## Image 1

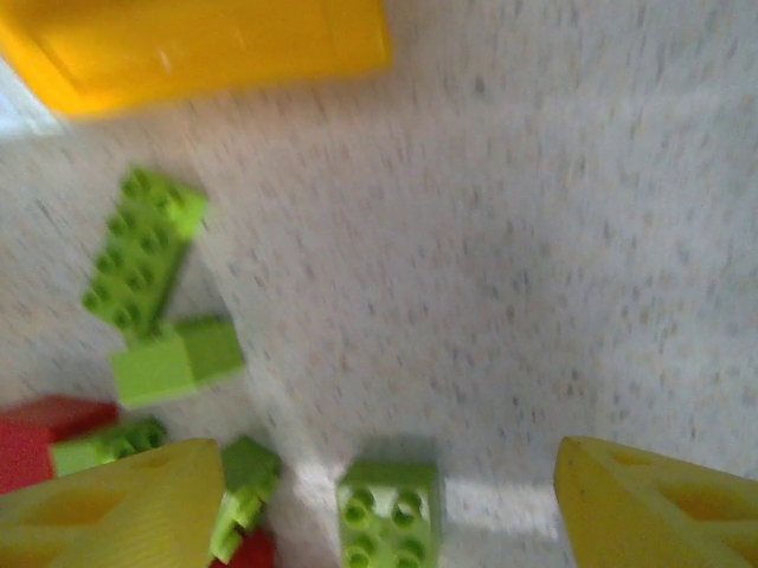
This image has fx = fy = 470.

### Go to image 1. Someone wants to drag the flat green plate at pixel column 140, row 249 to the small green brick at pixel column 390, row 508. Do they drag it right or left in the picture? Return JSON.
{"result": "right"}

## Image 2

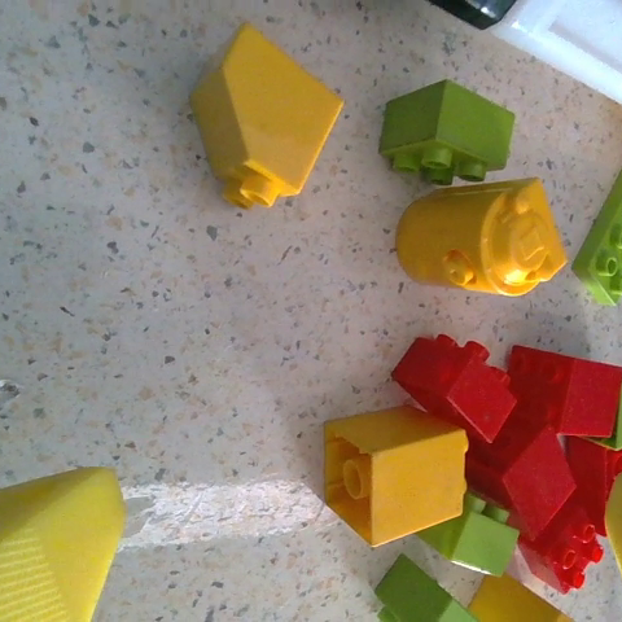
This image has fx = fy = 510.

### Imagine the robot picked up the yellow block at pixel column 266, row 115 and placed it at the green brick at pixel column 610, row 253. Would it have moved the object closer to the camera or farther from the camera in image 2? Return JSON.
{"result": "farther"}

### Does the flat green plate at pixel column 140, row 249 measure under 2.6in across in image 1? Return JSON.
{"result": true}

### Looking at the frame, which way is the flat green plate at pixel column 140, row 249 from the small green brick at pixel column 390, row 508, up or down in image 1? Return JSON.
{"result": "up"}

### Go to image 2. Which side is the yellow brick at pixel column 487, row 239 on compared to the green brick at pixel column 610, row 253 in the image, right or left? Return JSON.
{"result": "left"}

